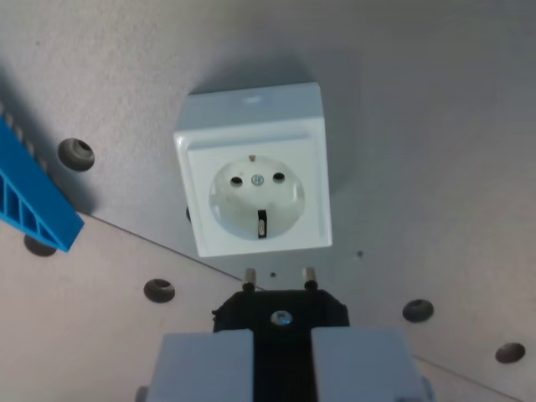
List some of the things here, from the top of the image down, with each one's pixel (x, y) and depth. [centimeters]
white power socket: [253, 163]; 21.9 cm
blue plastic part: [30, 202]; 23.7 cm

